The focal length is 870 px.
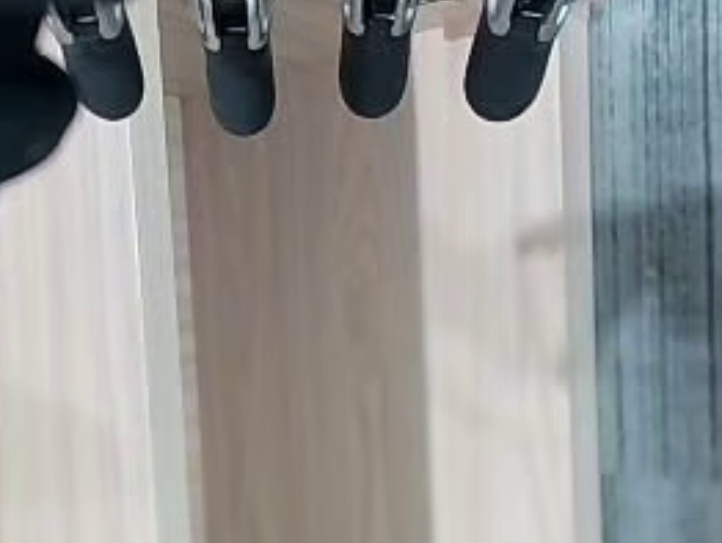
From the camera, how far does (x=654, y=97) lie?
2.209 ft

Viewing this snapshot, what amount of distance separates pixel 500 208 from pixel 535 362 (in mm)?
112

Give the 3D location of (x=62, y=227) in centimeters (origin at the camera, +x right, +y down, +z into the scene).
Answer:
(-11.5, -1.7, 32.1)

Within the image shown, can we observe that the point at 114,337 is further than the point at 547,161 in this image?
No

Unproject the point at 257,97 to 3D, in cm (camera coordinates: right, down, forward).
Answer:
(-2.1, -3.5, 17.3)

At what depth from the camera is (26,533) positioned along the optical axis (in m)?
0.340

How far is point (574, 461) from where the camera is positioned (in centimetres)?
64.2

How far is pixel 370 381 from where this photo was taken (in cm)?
69.2

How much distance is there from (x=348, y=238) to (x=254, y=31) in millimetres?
544

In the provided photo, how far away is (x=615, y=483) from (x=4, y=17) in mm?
695

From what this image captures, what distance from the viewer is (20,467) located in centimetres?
33.9

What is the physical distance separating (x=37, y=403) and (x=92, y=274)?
0.206 ft

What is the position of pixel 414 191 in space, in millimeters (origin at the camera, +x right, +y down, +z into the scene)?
(39, -60, 672)

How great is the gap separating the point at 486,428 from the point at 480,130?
216 mm

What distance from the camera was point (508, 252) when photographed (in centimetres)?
64.5

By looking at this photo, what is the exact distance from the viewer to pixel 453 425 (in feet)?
2.178

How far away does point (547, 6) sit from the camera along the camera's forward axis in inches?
6.00

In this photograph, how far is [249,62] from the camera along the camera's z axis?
16.1 centimetres

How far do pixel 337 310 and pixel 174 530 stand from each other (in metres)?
0.396
